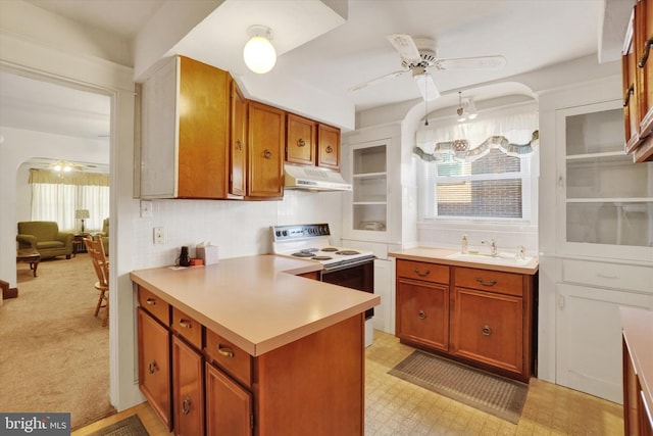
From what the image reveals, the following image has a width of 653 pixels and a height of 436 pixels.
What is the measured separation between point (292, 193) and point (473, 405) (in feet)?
7.48

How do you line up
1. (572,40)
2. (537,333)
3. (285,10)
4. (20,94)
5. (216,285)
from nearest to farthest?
1. (285,10)
2. (216,285)
3. (572,40)
4. (537,333)
5. (20,94)

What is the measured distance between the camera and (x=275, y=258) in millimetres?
2523

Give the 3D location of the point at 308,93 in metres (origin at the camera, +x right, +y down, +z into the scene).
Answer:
(-0.16, -1.11, 2.66)

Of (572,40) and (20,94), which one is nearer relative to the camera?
(572,40)

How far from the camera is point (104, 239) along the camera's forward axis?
23.9 ft

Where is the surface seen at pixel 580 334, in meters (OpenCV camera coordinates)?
(1.82, 0.84, 2.15)

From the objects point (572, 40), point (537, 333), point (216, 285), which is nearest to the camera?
point (216, 285)

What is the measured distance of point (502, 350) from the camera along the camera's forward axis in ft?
7.57

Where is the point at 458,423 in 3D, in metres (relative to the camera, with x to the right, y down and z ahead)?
(0.82, 1.27, 1.85)

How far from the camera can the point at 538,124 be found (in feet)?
8.24

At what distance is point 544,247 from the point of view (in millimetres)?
2289

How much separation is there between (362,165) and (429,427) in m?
2.55

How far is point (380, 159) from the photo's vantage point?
132 inches

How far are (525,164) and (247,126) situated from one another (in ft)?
8.32

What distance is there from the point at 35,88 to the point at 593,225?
496 centimetres

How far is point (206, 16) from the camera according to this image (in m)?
1.34

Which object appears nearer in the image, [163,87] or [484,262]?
[163,87]

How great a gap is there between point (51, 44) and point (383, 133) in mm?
2667

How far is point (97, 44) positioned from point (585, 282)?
3568 mm

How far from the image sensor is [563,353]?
2211 millimetres

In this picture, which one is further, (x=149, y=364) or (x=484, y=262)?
(x=484, y=262)

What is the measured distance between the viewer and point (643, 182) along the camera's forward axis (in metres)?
2.00
